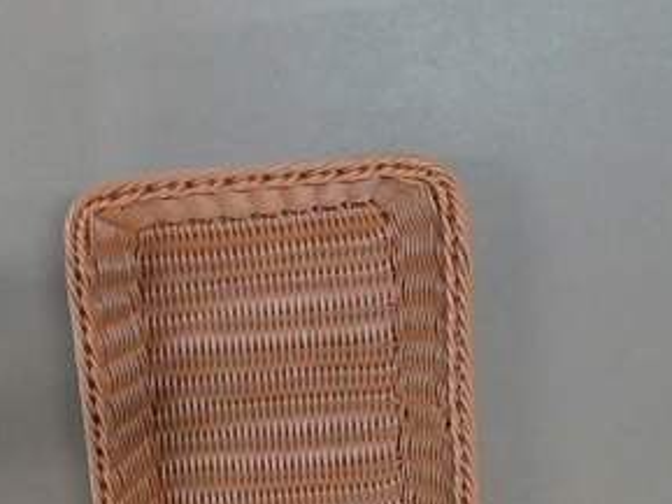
distance the spot at (391, 305) and the spot at (138, 326)
Measure in mm.
=> 170mm
Looking at this photo, what's the depth of the basket at (273, 409), in mm?
=> 615mm
Measure the straight-line distance from the spot at (112, 456) to the basket at (273, 409). Measure in mm.
=> 115mm
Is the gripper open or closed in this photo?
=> The gripper's fingers aren't visible, so it can't be told.
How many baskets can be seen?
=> Just one
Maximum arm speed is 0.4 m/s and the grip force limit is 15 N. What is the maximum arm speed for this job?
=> The maximum arm speed is 0.4 m/s.
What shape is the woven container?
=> Rectangular with rounded corners
